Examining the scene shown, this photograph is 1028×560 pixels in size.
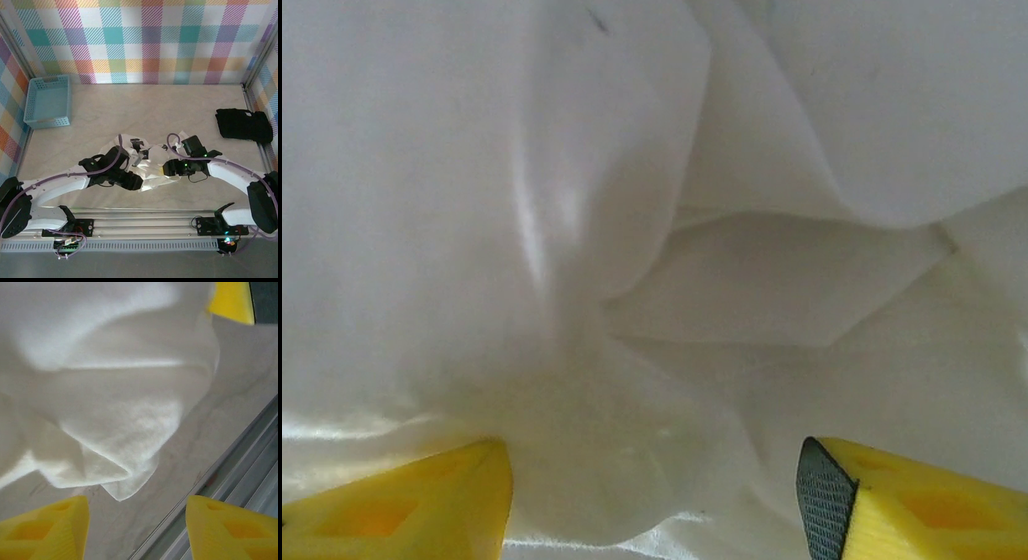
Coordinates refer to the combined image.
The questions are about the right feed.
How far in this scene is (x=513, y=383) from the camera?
94 mm

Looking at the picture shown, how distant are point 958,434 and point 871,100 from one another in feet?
0.24

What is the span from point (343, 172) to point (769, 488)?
12.1 cm

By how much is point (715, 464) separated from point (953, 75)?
9.7cm

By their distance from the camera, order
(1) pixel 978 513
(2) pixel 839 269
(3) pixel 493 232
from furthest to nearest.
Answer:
1. (2) pixel 839 269
2. (3) pixel 493 232
3. (1) pixel 978 513

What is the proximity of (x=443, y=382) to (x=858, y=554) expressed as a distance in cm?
7.5

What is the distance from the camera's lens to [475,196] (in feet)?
0.30

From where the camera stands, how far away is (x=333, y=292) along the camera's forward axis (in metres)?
0.09

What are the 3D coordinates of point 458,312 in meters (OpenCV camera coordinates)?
(-0.037, 0.006, 0.091)

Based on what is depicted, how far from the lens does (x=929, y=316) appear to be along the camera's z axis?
103mm

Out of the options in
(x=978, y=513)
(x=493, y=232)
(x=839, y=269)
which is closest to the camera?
(x=978, y=513)

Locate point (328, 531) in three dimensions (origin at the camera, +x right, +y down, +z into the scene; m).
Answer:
(-0.044, 0.034, 0.064)

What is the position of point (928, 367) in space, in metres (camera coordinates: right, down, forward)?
(0.059, 0.019, 0.104)

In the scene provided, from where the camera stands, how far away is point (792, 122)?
10.4 cm

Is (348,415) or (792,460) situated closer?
(348,415)

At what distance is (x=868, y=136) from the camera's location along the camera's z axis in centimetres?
10.5

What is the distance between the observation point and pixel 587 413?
0.331 ft

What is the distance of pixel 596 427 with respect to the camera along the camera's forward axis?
0.336 feet

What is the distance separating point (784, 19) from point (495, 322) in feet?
0.30

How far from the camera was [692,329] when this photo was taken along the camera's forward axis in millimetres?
119

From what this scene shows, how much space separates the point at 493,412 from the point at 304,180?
2.29 inches

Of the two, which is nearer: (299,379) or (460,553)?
(460,553)

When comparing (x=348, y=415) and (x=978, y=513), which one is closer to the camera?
(x=978, y=513)
